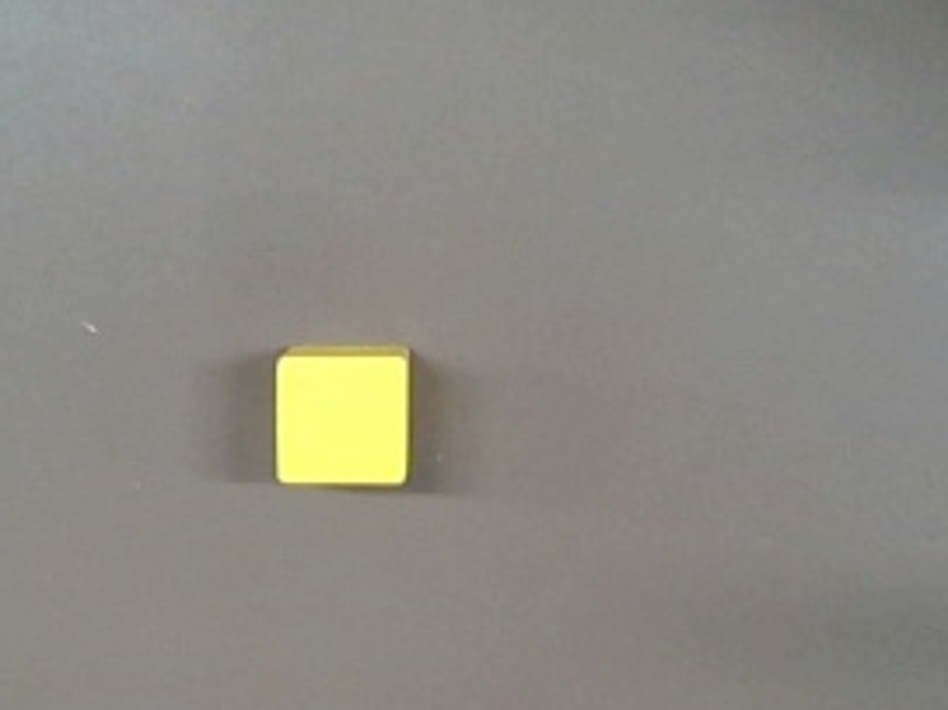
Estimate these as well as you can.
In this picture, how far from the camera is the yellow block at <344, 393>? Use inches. 20 in
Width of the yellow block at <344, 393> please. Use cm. 5 cm
